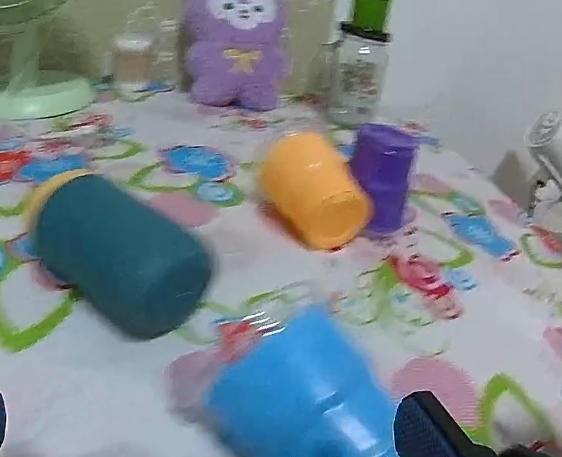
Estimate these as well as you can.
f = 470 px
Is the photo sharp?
No, it looks blurry, especially in the foreground.
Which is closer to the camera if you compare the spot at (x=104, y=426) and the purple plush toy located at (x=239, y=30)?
The spot at (x=104, y=426).
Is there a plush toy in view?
Yes, there is.
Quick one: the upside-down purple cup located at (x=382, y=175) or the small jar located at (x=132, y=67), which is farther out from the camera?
The small jar.
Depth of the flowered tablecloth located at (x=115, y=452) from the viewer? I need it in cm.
17.8 centimeters.
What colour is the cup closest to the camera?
The closest cup is bright blue.
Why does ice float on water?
Ice floats because it is less dense than liquid water.
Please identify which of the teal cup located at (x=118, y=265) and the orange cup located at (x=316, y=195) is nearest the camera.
The teal cup.
